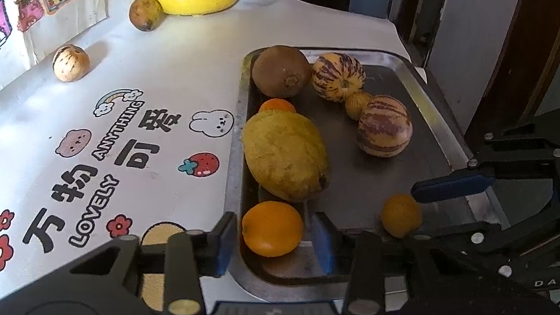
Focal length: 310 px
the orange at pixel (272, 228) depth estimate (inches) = 6.2
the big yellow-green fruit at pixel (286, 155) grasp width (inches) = 2.0
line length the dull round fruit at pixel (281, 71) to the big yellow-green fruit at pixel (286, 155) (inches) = 4.7
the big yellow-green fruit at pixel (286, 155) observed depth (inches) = 7.1
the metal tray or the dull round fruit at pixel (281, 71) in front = metal tray
